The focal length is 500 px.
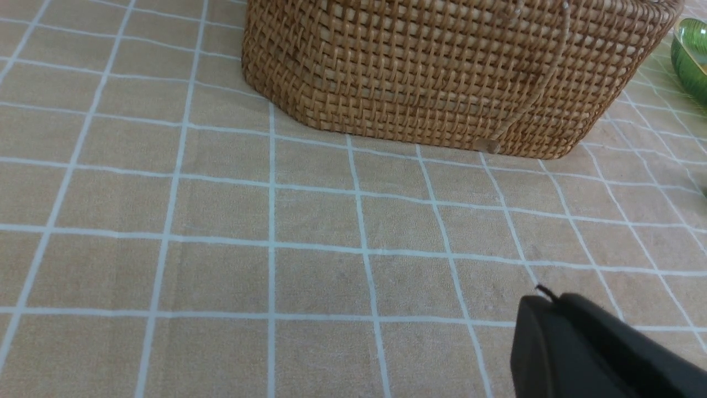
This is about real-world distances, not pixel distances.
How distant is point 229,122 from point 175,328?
0.13m

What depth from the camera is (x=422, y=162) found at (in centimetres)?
31.4

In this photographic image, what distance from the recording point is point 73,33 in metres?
0.30

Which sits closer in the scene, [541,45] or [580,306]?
[580,306]

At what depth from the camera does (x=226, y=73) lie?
0.32m

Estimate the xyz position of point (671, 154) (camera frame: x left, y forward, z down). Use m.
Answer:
(-0.270, 0.431, -0.043)

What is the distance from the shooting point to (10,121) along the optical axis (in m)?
0.24

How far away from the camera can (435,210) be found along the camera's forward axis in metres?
0.29

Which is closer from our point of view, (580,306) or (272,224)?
(580,306)

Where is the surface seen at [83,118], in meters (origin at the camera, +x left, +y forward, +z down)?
(0.139, 0.255, -0.044)

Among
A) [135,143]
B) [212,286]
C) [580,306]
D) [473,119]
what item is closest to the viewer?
[580,306]

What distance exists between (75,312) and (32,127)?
108 millimetres

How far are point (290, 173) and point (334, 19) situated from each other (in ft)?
0.28

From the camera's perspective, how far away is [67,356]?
0.18 metres

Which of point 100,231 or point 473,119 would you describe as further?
point 473,119

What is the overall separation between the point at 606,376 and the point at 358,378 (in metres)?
0.14

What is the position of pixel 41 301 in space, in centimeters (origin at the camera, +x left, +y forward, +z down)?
(11.8, 18.6, 3.6)

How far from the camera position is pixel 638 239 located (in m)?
0.33

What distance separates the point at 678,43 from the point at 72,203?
0.58 meters

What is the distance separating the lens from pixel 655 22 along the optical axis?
277 millimetres

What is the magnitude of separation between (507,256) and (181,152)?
185mm

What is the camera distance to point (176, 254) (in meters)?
0.22

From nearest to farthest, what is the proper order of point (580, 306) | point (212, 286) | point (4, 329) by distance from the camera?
point (580, 306), point (4, 329), point (212, 286)
